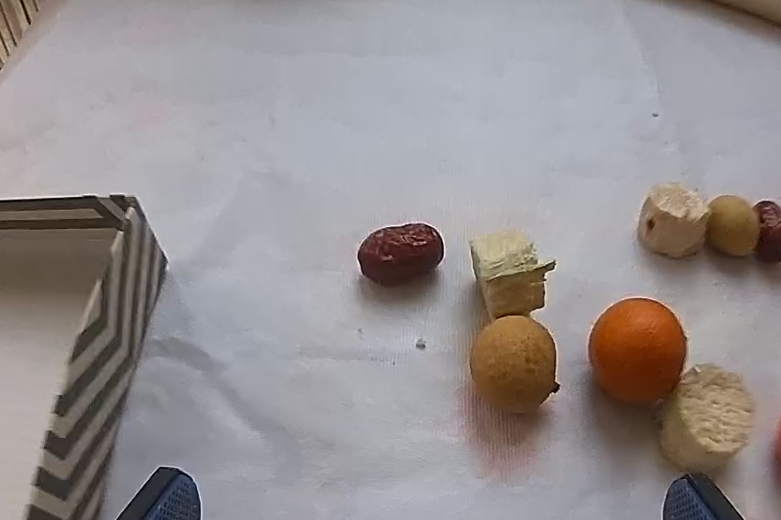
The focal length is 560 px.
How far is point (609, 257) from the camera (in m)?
0.205
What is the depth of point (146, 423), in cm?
16.1
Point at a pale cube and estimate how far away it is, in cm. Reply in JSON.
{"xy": [509, 274], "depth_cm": 16.5}
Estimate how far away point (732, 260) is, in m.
0.209
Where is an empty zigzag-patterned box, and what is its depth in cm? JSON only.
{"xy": [101, 315], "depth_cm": 14.6}
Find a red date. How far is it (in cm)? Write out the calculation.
Pixel: (400, 253)
Edge pixels: (358, 261), (444, 249)
Apparent size = √((444 - 358)² + (261 - 249)²) = 87 px
Physical size ≈ 2.9 cm
Distance from the camera = focal length · physical size / apparent size = 560 · 2.9 / 87 = 18.7 cm
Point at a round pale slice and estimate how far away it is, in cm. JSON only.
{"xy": [708, 417], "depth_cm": 15.3}
